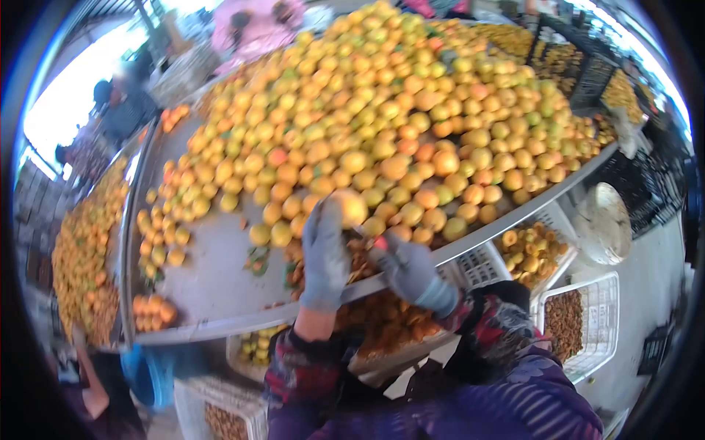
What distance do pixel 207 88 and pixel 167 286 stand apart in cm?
86.9

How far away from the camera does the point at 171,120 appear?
28.10 inches

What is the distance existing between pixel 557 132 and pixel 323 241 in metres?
0.68

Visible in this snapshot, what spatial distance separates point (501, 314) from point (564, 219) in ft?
1.92

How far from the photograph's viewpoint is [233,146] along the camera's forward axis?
503mm

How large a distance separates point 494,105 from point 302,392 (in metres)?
0.70

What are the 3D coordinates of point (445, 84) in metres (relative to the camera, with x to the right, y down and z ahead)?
(0.229, -0.330, 0.483)

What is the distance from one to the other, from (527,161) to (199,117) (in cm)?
113.1

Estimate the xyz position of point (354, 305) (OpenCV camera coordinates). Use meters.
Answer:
(-0.007, 0.265, 0.600)

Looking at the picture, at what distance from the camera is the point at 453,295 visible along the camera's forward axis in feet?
0.91

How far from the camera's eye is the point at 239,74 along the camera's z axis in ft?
2.40

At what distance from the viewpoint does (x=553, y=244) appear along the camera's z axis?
0.56 meters

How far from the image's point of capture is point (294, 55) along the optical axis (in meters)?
0.48

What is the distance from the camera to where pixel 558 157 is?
0.42 meters

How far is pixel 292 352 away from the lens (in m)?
0.24

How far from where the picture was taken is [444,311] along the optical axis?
0.27 metres

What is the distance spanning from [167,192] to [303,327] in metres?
0.61

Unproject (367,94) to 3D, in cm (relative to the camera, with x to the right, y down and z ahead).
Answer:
(2.5, -28.3, 49.0)
